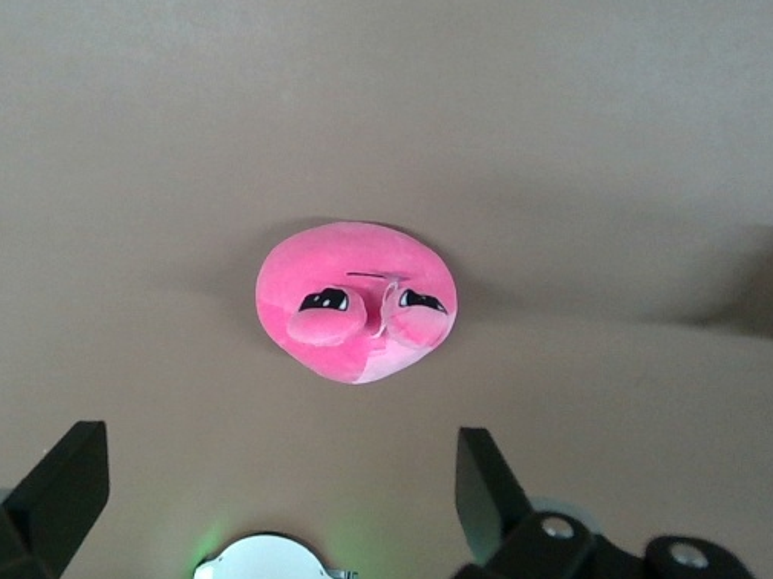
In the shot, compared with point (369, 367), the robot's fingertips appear lower.
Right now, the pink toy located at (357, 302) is 29.9 centimetres from the gripper tips.
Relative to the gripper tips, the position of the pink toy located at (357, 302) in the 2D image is higher.
